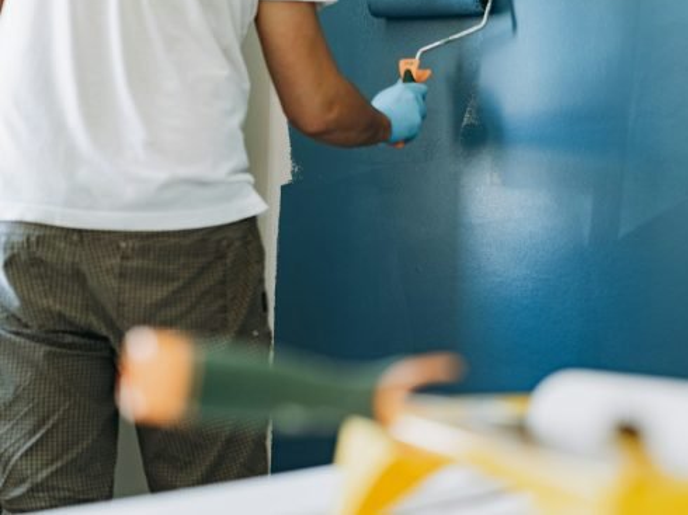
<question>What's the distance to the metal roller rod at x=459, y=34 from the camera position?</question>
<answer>About 2.91 meters</answer>
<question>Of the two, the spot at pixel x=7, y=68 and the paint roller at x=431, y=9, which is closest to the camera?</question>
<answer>The spot at pixel x=7, y=68</answer>
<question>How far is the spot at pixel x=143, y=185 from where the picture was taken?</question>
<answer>About 2.48 meters</answer>
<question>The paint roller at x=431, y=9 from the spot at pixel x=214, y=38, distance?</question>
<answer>About 0.48 meters</answer>
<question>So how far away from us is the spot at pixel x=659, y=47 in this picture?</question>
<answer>About 2.70 meters</answer>
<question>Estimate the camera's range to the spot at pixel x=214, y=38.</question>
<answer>About 2.52 meters</answer>
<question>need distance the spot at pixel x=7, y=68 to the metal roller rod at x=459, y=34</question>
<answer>About 0.74 meters</answer>
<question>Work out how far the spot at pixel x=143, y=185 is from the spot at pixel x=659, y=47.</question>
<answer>About 0.77 meters</answer>
